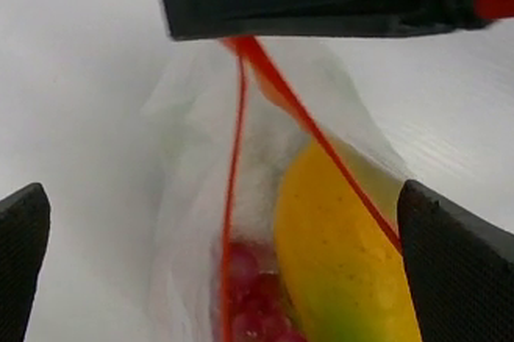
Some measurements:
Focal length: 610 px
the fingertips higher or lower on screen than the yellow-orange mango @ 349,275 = higher
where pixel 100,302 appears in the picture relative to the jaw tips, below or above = below
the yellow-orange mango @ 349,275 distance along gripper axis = 1.1 in
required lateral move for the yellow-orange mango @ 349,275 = right
